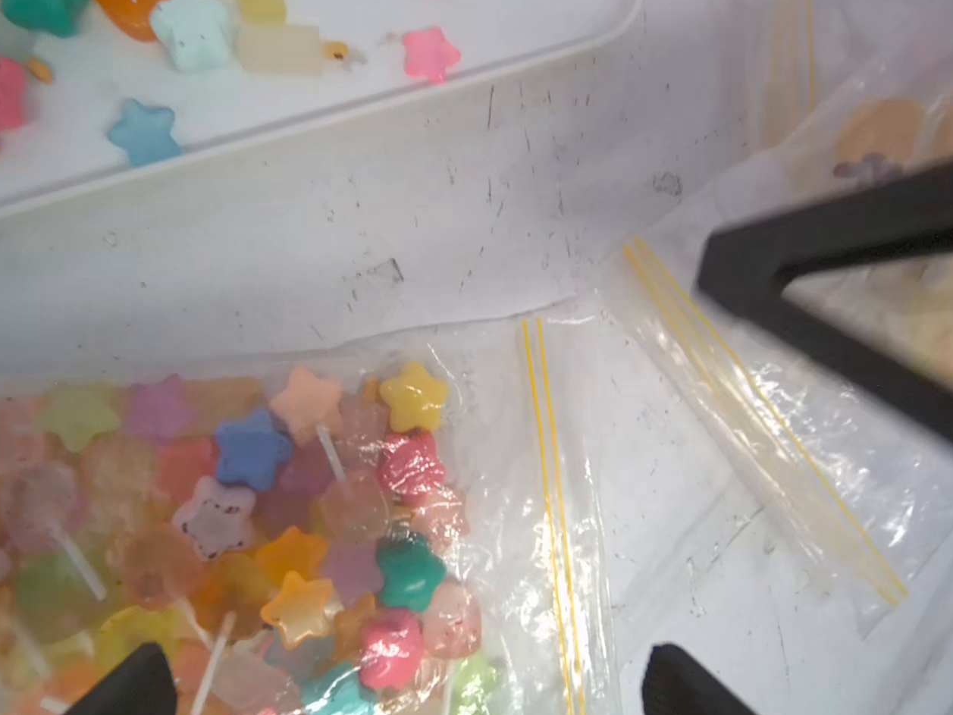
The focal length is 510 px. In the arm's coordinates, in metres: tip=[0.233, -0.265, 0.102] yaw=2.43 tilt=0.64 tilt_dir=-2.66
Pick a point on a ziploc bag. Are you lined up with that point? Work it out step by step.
Ziploc bag: pixel (365, 588)
Spot straight below the gripper: (358, 581)
Error right in the image: about 0.002 m
Error up in the image: about -0.002 m
Image right, in the arm's axes = (cos(yaw), sin(yaw)) = (cos(2.43), sin(2.43)) = (-0.757, 0.653)
Image up, in the arm's axes = (-sin(yaw), cos(yaw)) = (-0.653, -0.757)
Move = error right * image right + error up * image up = 0.002 * (-0.757, 0.653) + (-0.002) * (-0.653, -0.757) = (0.000, 0.003) m
New position = tip + move = (0.233, -0.265) + (0.000, 0.003) = (0.233, -0.262) m
Distance to move = sqrt(0.000^2 + 0.003^2) = 0.003 m
Lined up (within 0.02 m)? 0.003 < 0.02, so yes
